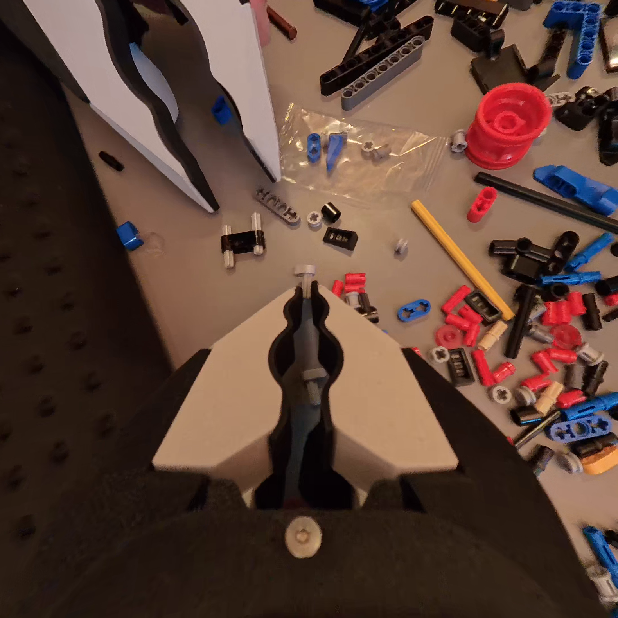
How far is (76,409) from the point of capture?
0.458 ft

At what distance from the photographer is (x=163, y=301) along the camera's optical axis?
169 millimetres

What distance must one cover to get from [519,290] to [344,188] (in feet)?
0.324

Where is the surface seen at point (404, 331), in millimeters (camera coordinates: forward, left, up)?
(150, -45, -11)

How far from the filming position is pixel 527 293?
0.447 feet

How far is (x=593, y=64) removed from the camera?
17.1cm

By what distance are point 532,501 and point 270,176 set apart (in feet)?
0.524

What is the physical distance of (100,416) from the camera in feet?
0.451

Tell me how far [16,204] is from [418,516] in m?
0.232

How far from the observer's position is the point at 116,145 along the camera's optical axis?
0.653 feet

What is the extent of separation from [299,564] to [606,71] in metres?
0.255

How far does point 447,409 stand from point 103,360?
0.145 m

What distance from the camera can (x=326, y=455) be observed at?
0.079 metres

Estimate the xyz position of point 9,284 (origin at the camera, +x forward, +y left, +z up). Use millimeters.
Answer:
(160, 153, 13)

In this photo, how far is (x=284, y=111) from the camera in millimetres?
189

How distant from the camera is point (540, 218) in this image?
15.5 cm

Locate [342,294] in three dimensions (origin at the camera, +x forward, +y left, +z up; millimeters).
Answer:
(158, -17, 7)

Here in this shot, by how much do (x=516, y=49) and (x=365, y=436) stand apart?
220mm
